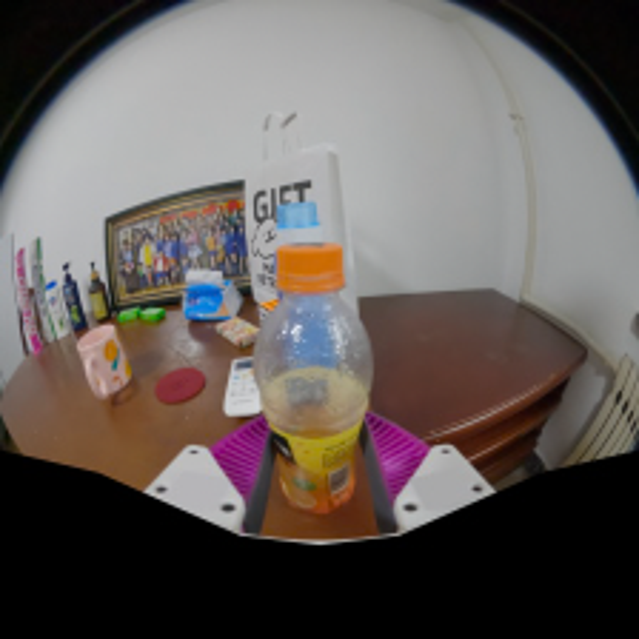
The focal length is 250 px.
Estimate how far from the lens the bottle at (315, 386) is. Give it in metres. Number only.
0.098
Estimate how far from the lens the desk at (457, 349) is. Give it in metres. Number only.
0.483
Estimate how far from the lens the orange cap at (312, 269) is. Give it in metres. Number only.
0.093
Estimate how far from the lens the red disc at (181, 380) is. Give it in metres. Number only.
0.351
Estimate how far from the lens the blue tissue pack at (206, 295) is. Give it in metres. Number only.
0.571
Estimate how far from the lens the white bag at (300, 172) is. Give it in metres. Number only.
0.389
